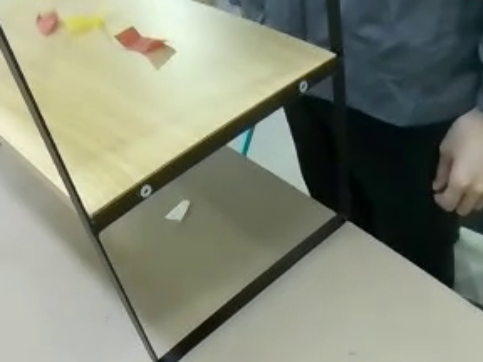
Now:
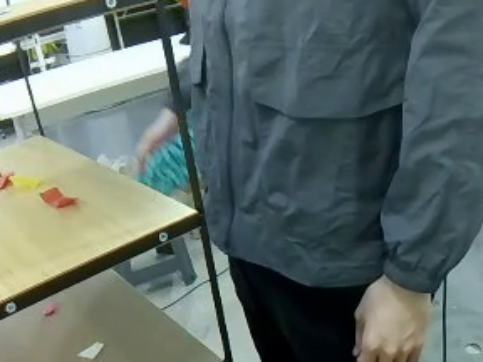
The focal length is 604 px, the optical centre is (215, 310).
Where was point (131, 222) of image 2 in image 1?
[258, 68]
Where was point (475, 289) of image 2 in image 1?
hidden
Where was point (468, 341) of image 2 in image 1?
out of view
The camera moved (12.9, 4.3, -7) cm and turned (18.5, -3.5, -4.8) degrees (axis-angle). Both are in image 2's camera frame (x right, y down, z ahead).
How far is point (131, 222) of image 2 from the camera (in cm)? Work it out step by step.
Same point in image 1: (258, 68)
Lens distortion: too large to triangulate
Estimated depth ≈ 47.9 cm
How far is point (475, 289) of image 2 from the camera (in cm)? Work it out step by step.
Same point in image 1: hidden, so can't triangulate
Estimated depth ≈ 195.1 cm
